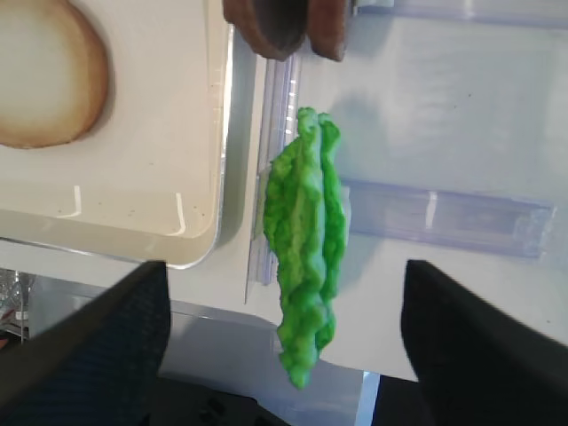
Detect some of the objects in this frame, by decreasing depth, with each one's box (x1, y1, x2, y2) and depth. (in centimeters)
clear plastic container: [29, 276, 379, 426], 57.8 cm
beige plastic tray: [0, 0, 233, 268], 28.1 cm
round bread bun: [0, 0, 108, 148], 25.2 cm
clear plastic container: [249, 0, 568, 283], 24.3 cm

